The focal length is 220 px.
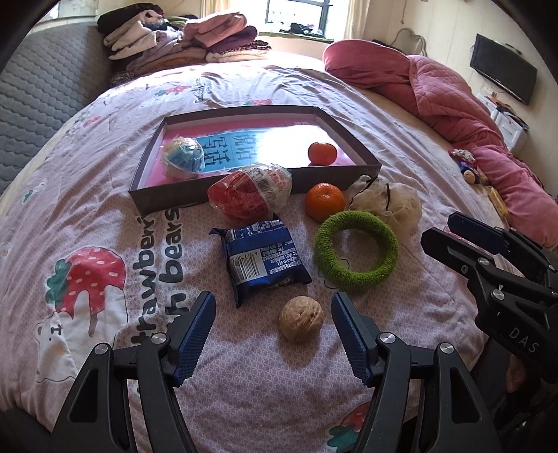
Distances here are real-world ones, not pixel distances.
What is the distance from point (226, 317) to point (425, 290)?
19.5 centimetres

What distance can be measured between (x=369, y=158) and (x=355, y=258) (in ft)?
0.520

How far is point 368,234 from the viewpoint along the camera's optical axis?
213mm

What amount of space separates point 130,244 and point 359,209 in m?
0.234

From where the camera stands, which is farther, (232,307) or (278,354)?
(232,307)

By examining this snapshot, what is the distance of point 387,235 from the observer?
0.178m

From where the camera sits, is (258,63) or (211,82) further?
(258,63)

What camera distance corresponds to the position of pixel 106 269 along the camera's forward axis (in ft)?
0.510

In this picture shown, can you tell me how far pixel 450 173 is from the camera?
337mm

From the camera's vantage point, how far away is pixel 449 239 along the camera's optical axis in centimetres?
10.1

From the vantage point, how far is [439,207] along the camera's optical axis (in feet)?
0.870

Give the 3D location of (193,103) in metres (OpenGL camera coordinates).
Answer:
(-0.199, 0.327, -0.415)

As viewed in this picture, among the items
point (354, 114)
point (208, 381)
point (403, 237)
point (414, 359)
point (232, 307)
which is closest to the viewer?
point (414, 359)

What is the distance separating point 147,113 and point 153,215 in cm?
37.1

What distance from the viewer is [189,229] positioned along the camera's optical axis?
0.201 metres

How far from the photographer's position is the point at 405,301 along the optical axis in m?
0.175

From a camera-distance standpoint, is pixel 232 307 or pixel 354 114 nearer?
pixel 232 307

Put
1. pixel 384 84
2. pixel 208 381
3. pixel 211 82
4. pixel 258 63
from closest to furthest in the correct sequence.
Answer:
pixel 208 381
pixel 211 82
pixel 384 84
pixel 258 63

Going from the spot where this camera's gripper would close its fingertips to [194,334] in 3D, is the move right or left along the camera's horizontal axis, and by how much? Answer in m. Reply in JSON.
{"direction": "left", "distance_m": 0.035}

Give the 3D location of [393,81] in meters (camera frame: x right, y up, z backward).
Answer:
(0.474, 0.635, -0.595)

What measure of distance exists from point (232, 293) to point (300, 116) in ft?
1.215

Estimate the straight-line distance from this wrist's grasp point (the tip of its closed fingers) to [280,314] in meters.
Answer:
0.031

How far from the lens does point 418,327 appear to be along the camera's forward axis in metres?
0.158

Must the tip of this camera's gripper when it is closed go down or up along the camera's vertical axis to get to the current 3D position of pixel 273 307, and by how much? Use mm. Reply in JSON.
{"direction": "down", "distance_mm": 20}

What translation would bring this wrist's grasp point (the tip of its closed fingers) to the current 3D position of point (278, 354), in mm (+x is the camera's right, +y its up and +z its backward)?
(2, -49, -11)

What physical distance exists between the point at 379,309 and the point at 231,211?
0.518ft

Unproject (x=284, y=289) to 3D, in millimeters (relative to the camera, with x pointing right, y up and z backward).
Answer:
(7, -42, -176)
